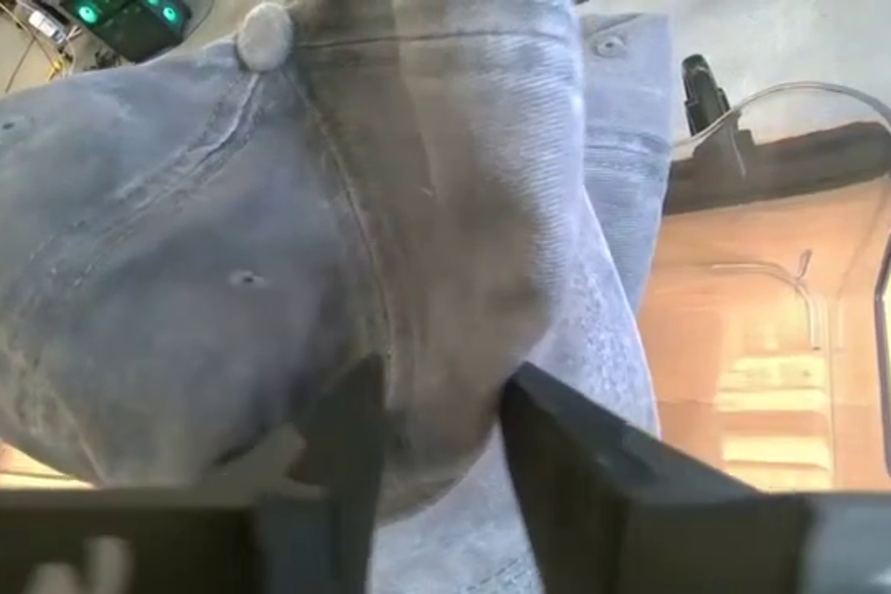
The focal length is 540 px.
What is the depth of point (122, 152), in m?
0.093
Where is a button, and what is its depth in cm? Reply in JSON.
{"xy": [264, 35], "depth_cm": 9.6}
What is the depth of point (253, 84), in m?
0.098
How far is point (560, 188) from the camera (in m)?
0.091
